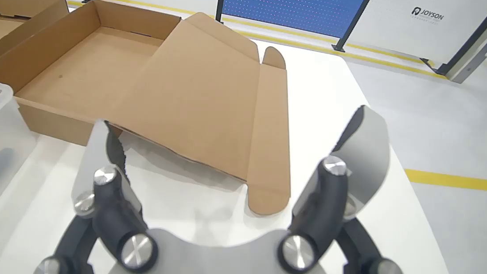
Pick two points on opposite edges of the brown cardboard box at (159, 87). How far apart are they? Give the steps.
Actual span: about 48.4 cm
Edges: (28, 38), (288, 135)
Span in the image = sqrt((288 - 28)^2 + (135 - 38)^2) = 278 px
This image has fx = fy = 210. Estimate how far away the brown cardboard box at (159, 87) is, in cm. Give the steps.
Depth = focal length * actual span / span in the image = 210 * 48.4 / 278 = 36.6 cm
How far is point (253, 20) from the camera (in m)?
2.40
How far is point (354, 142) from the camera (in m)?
0.08
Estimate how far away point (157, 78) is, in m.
0.33
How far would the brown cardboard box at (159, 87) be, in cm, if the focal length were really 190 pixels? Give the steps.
Depth = focal length * actual span / span in the image = 190 * 48.4 / 278 = 33.1 cm
